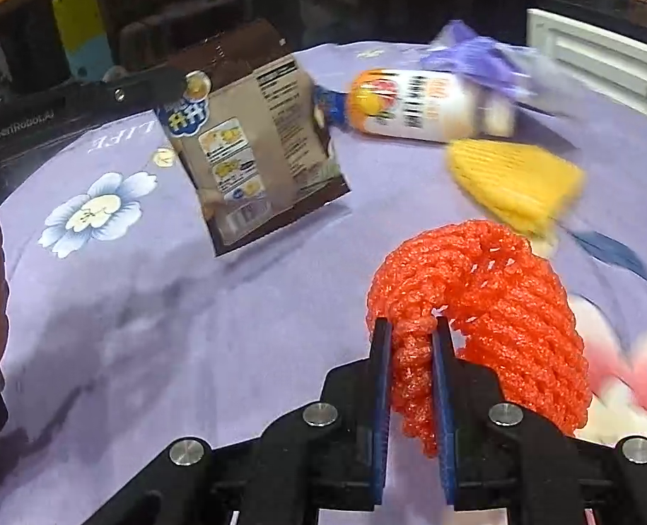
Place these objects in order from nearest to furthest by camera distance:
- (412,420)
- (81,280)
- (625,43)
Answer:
(412,420), (81,280), (625,43)

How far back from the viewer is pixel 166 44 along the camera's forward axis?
1.404 metres

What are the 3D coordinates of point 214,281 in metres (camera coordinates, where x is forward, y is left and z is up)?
(0.279, 0.072, -0.013)

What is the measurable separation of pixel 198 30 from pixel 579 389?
1.715m

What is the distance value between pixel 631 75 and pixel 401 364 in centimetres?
75.4

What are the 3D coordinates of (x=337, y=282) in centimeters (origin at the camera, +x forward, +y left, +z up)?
(25.8, -0.8, -1.2)

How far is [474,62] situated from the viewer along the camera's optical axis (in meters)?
0.292

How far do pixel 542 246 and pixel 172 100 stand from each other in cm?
22.7

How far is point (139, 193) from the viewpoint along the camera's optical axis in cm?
39.3

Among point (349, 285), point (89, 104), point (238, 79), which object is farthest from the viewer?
point (349, 285)

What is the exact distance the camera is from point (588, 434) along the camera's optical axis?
15.5 cm

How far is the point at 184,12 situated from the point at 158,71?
1.536 meters

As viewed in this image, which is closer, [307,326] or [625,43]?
[307,326]

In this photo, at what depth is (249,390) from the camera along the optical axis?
8.44 inches

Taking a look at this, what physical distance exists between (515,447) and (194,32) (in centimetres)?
172.5

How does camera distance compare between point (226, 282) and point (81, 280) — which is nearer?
point (226, 282)

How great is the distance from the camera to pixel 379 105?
0.343 metres

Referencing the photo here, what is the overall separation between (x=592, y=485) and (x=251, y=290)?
9.01 inches

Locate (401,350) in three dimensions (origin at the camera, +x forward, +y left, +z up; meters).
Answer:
(0.115, -0.020, -0.024)

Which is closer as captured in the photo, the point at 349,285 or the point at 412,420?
the point at 412,420

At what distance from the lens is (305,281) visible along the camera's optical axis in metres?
0.263

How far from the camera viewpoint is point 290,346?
0.230 metres

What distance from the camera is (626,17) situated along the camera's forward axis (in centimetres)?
54.3
